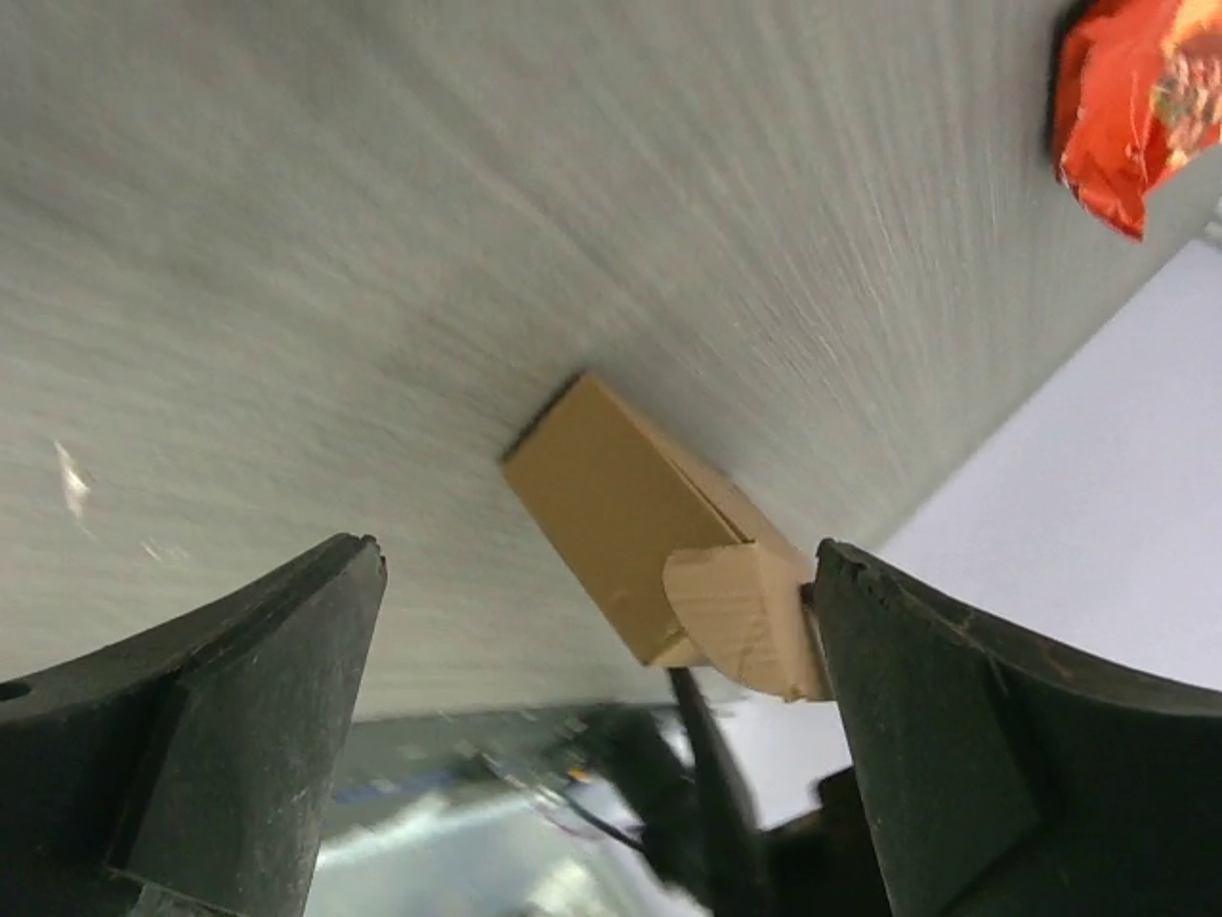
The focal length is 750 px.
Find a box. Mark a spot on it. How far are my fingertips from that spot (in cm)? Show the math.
Where the fingertips would meet: at (595, 554), depth: about 14.9 cm
Box: at (694, 577), depth: about 23.5 cm
Forward = object depth - fingertip depth = 23.5 - 14.9 = 8.6 cm
Right of the fingertips: about 2.9 cm
Down from the fingertips: about 1.8 cm
Distance = sqrt(forward^2 + right^2 + down^2) = sqrt(8.6^2 + 2.9^2 + 1.8^2) = 9.3 cm
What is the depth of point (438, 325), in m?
0.220
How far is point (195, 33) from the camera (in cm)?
13.6
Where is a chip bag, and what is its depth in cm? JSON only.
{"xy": [1138, 62], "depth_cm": 35.4}
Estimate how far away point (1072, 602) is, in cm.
77.1
